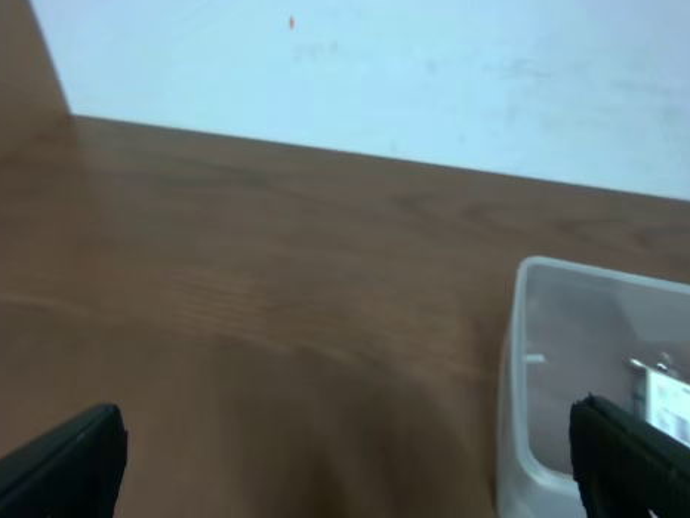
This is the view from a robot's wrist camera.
Which way, and how far, should the hand shift sideways to be centered on the container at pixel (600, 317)?
Options: 8 inches to the right | 8 inches to the left
8 inches to the right
Give me the depth of the container.
Options: 45 inches | 16 inches | 27 inches
16 inches
